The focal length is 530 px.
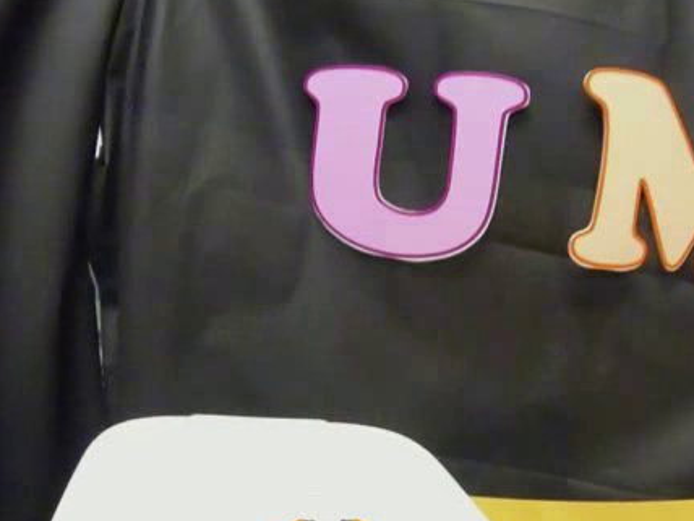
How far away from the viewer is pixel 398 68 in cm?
65.8

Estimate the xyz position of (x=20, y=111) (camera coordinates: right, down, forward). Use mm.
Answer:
(-401, -219, 528)

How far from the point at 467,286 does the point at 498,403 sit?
0.632ft

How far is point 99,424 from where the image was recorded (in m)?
0.746

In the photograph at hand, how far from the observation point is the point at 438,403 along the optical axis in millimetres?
683

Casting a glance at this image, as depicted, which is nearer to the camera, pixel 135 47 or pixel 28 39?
pixel 28 39

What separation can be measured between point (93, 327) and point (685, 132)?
0.897 meters

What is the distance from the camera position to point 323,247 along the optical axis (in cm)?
69.2

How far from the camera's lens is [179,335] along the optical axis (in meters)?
0.714

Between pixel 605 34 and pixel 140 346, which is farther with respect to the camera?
pixel 140 346

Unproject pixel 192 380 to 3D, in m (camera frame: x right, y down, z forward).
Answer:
(-0.226, 0.197, 0.715)

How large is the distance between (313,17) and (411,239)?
39.6 cm

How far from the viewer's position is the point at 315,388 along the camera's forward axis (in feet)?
2.278

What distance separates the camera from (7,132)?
0.514 m

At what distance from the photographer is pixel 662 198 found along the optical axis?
56.8cm

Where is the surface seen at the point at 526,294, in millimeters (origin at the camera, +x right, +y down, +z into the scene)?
(231, 47, 638)

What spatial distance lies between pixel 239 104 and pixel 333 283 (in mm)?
322

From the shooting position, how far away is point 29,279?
0.584 metres

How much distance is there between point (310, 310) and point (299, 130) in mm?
280

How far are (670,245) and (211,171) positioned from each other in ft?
2.066

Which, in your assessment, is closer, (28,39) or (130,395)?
(28,39)
